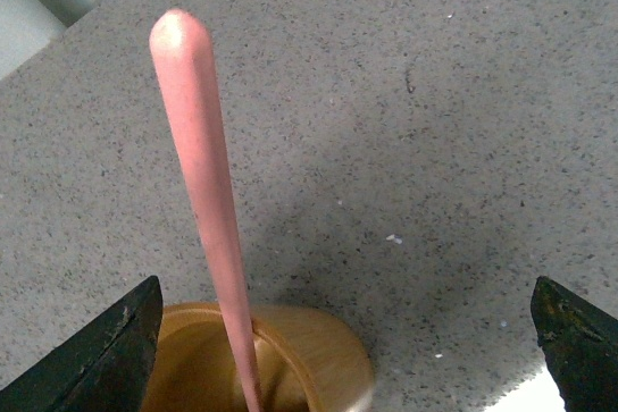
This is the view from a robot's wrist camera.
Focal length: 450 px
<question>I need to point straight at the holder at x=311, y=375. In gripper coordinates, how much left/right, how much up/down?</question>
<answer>Left: 0.5 cm and down: 3.8 cm</answer>
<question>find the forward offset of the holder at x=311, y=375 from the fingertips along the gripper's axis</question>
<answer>0.6 cm</answer>
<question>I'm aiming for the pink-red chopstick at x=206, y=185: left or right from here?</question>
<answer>Left</answer>
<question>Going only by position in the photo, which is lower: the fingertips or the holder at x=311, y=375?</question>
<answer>The holder at x=311, y=375</answer>
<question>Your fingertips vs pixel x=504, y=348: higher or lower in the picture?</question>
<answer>Higher</answer>
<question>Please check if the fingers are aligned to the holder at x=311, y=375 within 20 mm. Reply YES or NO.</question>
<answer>NO</answer>
